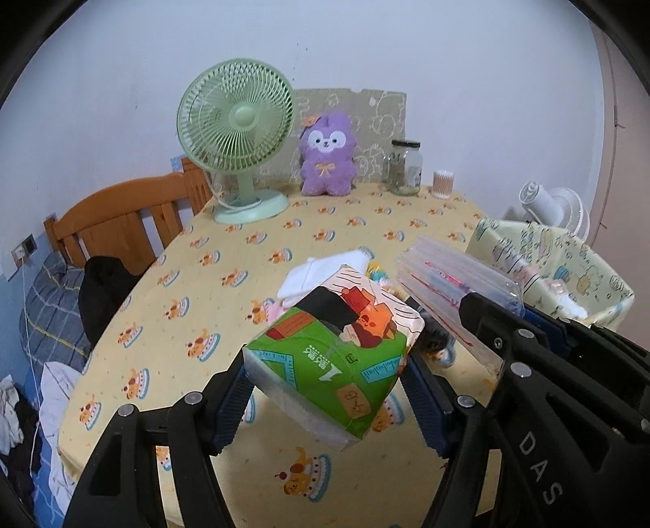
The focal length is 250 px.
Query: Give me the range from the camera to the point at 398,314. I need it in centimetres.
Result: approx. 11.8 centimetres
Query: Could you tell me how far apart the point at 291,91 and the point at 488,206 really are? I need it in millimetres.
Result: approx. 733 millimetres
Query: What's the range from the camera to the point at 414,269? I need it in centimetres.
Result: approx. 16.1 centimetres
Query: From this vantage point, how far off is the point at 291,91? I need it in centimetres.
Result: approx. 35.3 centimetres
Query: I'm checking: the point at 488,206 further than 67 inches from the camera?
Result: no
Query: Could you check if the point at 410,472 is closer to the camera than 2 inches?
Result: no
